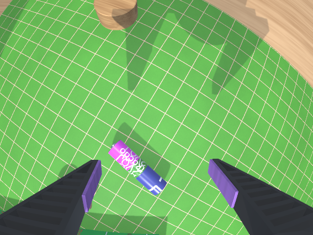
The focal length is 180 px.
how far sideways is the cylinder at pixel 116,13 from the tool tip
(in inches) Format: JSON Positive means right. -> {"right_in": -1.1}
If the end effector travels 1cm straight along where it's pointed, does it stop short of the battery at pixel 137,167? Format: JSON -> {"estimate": true}
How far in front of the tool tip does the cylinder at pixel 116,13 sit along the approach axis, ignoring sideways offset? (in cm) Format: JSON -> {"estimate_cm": 5.4}
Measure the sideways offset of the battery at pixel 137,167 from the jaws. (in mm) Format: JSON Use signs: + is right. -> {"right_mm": -11}
